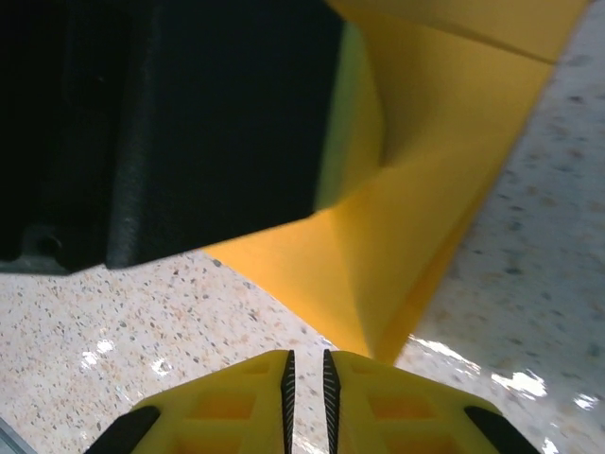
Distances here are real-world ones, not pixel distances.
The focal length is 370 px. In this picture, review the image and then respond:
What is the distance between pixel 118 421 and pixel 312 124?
59mm

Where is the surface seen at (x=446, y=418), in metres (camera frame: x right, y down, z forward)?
(0.023, 0.030, 0.058)

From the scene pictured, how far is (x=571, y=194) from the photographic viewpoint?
8.7cm

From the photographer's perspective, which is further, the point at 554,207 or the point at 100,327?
the point at 100,327

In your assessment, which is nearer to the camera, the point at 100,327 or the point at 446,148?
the point at 446,148

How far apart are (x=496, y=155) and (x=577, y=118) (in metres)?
0.018

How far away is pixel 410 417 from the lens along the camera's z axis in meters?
0.069

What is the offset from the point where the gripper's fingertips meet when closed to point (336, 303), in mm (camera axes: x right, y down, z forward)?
(9, -11, 27)

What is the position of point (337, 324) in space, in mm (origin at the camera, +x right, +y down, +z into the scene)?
(11, 31, 122)

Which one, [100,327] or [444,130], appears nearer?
[444,130]

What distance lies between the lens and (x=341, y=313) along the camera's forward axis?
0.395 feet

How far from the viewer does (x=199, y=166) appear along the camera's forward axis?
5.9cm

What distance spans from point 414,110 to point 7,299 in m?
0.257

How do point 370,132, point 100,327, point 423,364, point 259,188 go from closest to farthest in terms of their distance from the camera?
point 259,188, point 370,132, point 423,364, point 100,327

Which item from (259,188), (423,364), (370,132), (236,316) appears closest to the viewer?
(259,188)

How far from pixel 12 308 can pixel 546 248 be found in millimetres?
275

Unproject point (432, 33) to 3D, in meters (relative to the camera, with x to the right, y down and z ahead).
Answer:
(0.033, -0.050, 0.093)

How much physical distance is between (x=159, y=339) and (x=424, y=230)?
126 mm

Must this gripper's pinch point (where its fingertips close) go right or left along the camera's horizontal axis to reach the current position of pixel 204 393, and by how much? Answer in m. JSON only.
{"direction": "left", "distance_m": 0.020}

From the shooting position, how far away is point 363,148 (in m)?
0.083

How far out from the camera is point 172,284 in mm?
155

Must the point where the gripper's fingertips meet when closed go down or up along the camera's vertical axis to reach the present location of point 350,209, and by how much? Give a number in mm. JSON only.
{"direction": "up", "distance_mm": 41}

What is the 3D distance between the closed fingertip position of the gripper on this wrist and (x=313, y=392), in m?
0.044

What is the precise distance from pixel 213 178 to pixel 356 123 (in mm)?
32

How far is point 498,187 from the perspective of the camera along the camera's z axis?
93mm

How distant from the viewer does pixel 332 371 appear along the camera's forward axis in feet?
0.261

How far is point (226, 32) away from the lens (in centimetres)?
5.7
